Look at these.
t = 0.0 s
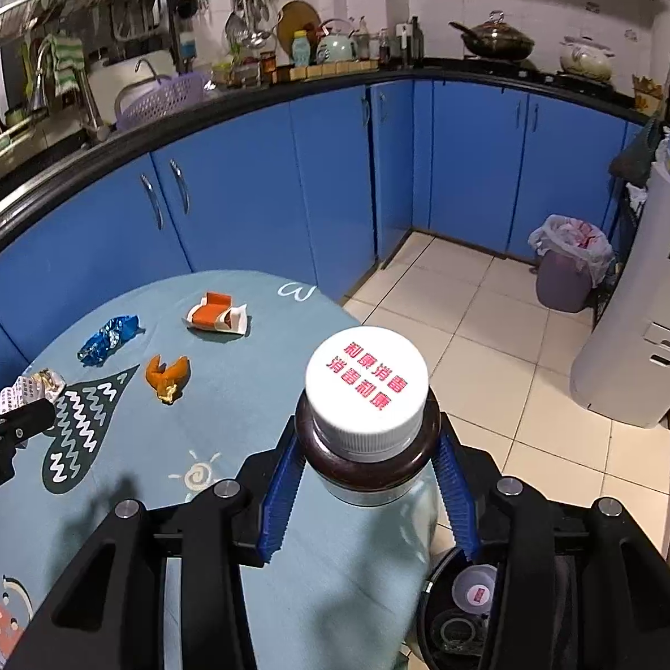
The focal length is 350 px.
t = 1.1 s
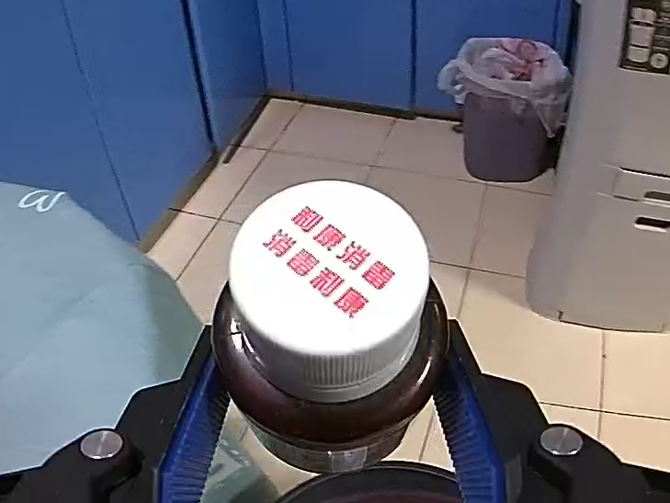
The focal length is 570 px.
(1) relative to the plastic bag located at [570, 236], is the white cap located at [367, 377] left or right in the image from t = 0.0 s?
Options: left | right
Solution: left
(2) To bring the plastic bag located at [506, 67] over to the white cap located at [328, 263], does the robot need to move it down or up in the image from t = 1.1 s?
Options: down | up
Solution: down
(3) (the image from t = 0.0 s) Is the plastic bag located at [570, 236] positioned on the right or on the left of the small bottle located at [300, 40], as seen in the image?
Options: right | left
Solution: right
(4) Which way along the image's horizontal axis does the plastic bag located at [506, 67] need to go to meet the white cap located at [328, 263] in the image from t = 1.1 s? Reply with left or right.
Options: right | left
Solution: left
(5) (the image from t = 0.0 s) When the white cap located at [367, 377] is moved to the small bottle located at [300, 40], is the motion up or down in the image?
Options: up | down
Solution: up
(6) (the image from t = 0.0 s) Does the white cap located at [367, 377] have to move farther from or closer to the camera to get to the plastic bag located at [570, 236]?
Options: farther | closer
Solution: farther
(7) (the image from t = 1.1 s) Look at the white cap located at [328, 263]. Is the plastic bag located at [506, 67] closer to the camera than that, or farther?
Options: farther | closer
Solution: farther
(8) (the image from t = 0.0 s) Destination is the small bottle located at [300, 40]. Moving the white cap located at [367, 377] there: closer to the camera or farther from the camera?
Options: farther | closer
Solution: farther
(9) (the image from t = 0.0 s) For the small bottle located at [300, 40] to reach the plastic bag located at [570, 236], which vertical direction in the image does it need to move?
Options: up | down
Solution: down
